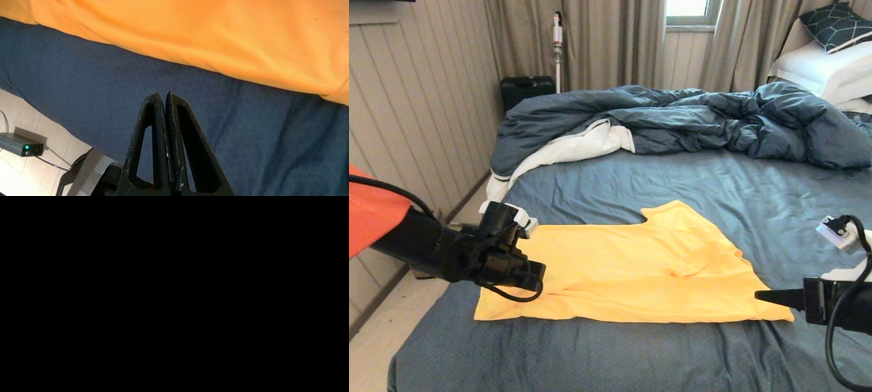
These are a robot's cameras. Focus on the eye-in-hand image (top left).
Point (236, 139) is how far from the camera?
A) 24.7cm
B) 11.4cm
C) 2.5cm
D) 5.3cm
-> A)
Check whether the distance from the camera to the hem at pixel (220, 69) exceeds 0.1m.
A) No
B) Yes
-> B)
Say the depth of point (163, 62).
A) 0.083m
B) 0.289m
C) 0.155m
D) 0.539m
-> B)
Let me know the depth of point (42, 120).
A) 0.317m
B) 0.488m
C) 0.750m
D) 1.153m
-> D)
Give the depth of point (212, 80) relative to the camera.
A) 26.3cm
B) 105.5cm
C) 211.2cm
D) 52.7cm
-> A)
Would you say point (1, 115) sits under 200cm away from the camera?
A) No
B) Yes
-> B)
